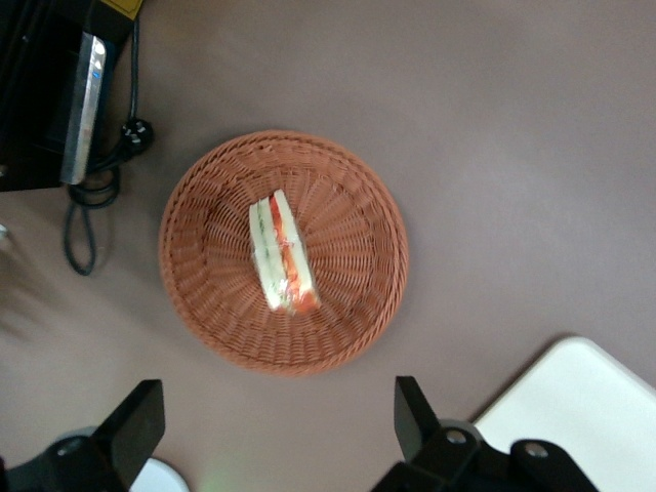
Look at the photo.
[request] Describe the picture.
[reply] A wrapped sandwich lies in a round woven basket on a grey-brown surface, with a black cable, a white rounded-corner object and dark gripper parts around the edges.
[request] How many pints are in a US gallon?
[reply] There are eight pints in a US gallon.
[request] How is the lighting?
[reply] Soft and fairly even
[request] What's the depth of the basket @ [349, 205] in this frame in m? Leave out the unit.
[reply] 0.486
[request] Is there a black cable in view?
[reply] Yes, a black cable is at the upper left.
